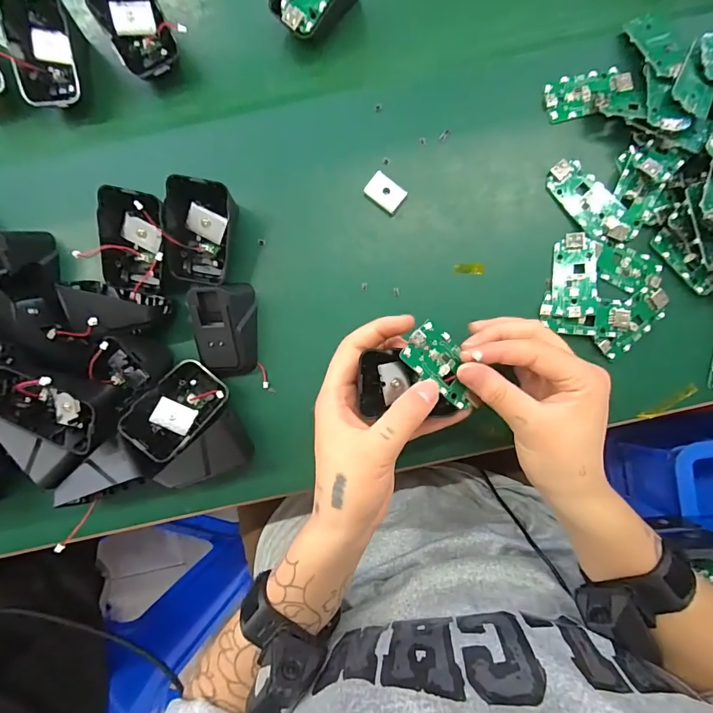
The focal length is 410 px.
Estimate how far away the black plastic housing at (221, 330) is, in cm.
30.1
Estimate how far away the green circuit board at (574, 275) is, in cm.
31.3
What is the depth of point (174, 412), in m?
0.282
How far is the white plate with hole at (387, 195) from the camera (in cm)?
31.1
